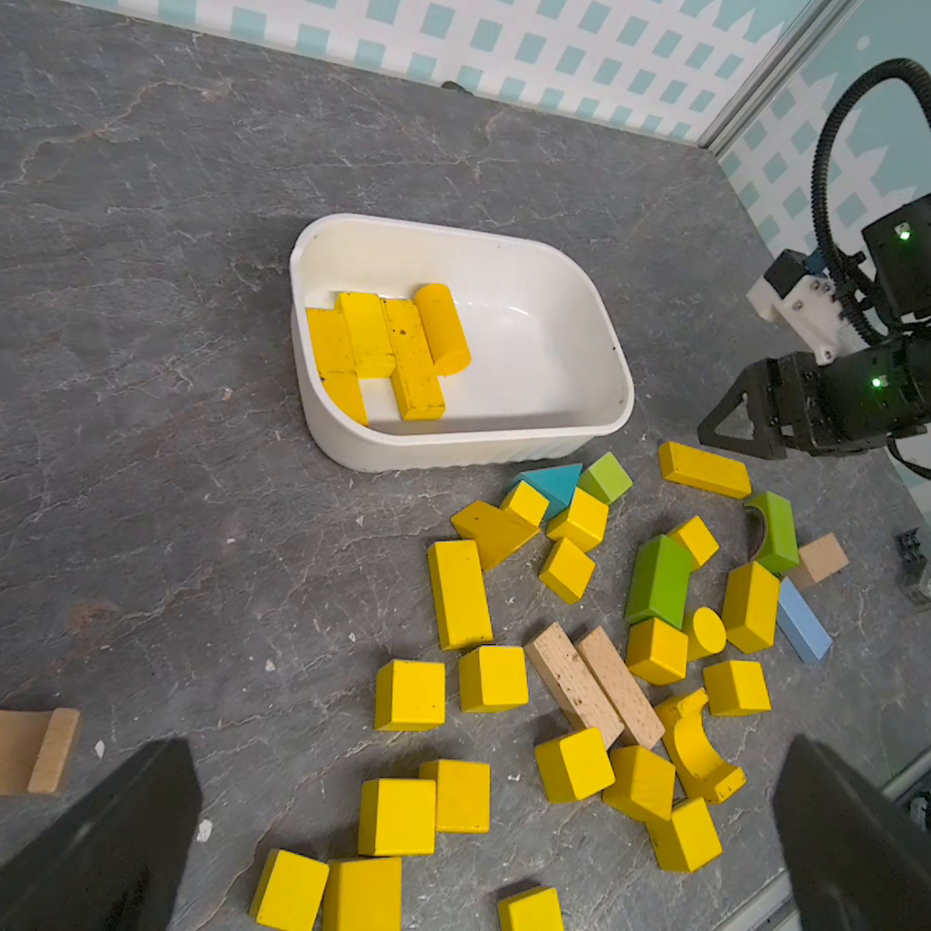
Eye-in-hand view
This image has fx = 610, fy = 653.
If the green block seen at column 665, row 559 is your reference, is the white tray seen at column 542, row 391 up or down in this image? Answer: Up
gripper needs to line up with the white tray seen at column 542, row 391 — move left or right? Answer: Right
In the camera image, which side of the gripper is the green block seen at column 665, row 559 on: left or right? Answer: Right
